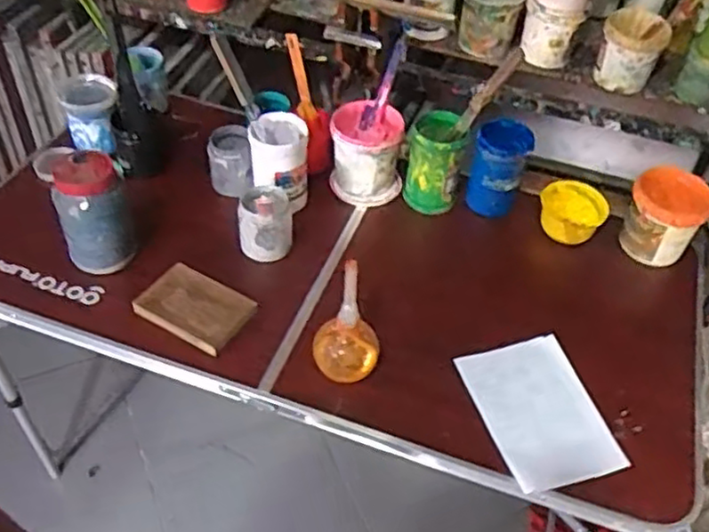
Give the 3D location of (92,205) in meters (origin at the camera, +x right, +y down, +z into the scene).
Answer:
(-0.369, -0.085, 0.997)

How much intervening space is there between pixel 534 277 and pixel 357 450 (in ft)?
2.113

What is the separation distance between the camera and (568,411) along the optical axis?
0.973 m

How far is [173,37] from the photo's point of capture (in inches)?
61.70

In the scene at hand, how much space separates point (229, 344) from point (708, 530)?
1.231 meters

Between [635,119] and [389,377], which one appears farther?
[635,119]

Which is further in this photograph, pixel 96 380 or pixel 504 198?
pixel 96 380

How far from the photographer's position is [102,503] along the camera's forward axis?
154.5 cm

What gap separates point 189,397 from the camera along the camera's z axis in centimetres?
164.4

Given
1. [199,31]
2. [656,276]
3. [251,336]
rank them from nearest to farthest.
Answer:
1. [251,336]
2. [656,276]
3. [199,31]

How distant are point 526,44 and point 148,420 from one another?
1.182 metres

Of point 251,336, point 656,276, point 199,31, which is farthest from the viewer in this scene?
point 199,31

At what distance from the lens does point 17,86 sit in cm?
166.7

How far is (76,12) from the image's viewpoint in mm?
1557

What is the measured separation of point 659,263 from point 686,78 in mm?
410

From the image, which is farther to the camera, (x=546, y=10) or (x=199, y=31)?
(x=199, y=31)

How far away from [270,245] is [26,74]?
0.933m

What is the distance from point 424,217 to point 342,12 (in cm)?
42.6

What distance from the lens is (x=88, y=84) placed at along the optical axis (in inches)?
47.90

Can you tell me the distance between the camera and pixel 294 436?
5.332 ft

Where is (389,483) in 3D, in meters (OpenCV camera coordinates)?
(0.078, 0.485, 1.546)

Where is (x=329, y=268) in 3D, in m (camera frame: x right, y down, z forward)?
(-0.039, 0.004, 1.109)

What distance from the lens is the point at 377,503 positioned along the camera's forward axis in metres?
1.525
